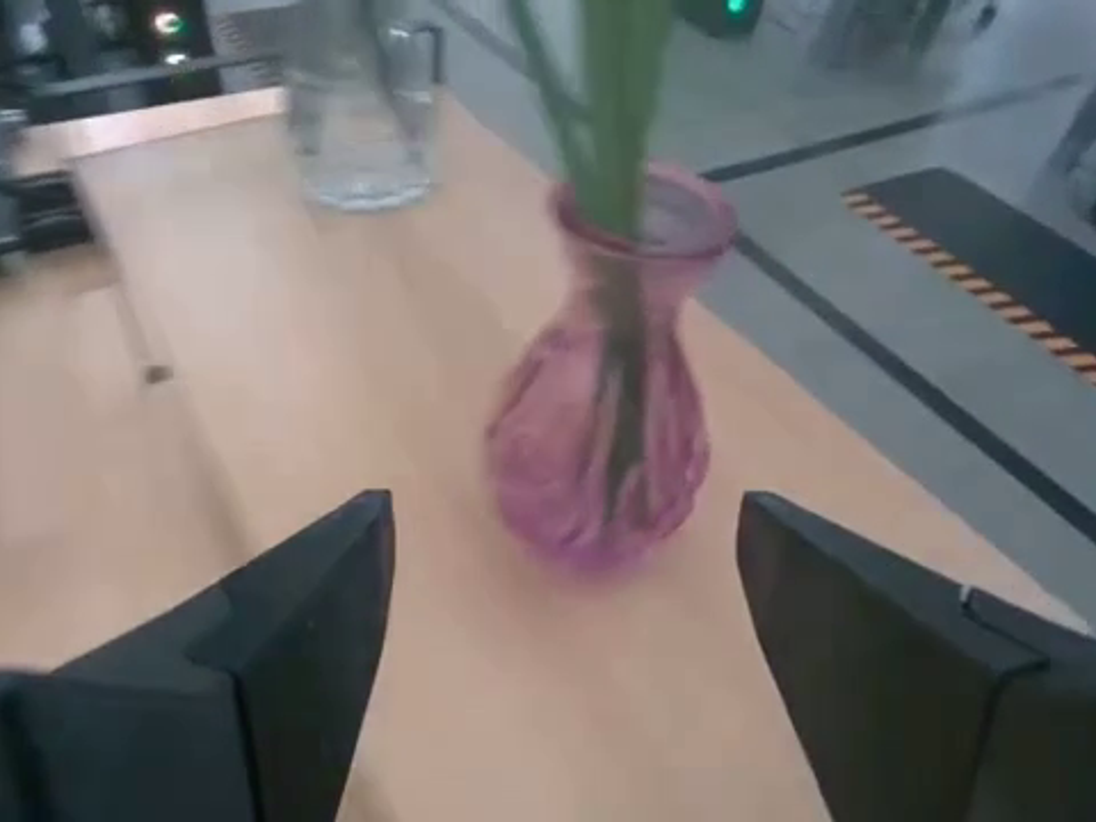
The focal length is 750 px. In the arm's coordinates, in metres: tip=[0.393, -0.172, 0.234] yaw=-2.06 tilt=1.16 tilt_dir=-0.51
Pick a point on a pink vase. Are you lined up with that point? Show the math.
Pink vase: pixel (597, 432)
Spot straight below the gripper: (522, 780)
Gap right in the picture ≈ 0.017 m
Gap up in the picture ≈ 0.062 m
Picture right, in the arm's axes = (cos(yaw), sin(yaw)) = (cos(-2.06), sin(-2.06)) = (-0.470, -0.883)
Picture up, in the arm's axes = (-sin(yaw), cos(yaw)) = (0.883, -0.470)
Move = gap right × picture right + gap up × picture up = 0.017 × (-0.470, -0.883) + 0.062 × (0.883, -0.470) = (0.047, -0.044) m
Target = tip + move = (0.393, -0.172) + (0.047, -0.044) = (0.440, -0.216) m
Length of the move = √(0.047² + (-0.044)²) = 0.064 m
Lined up (within 0.02 m)? 0.064 ≥ 0.02, so no
